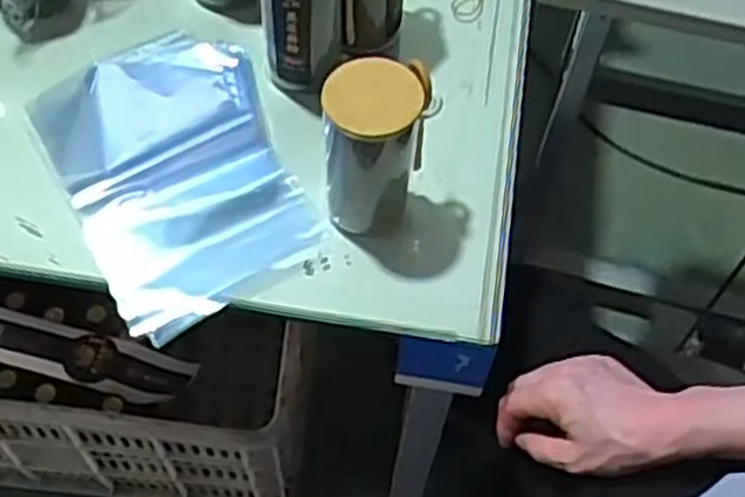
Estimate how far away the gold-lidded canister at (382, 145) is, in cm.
67.2
